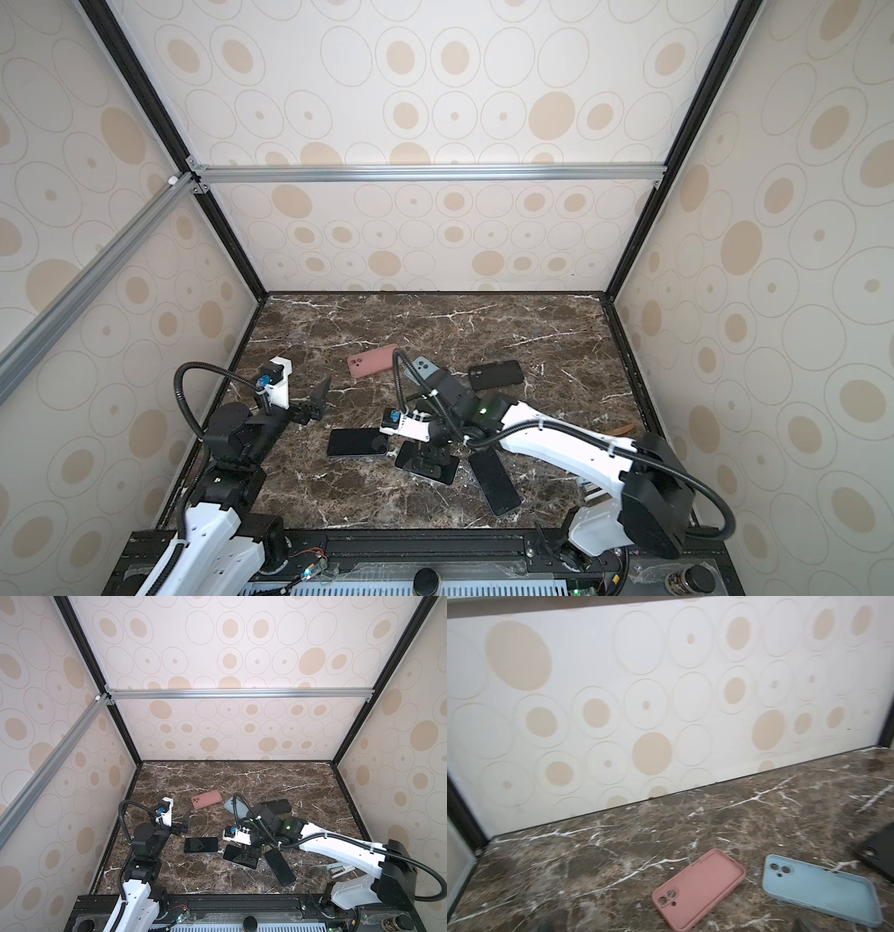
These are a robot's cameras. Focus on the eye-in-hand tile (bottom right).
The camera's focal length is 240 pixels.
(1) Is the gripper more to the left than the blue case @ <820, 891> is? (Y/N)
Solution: Y
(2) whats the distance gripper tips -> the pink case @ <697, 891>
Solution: approximately 0.297 m
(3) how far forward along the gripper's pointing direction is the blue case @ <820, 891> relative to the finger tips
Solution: approximately 0.192 m
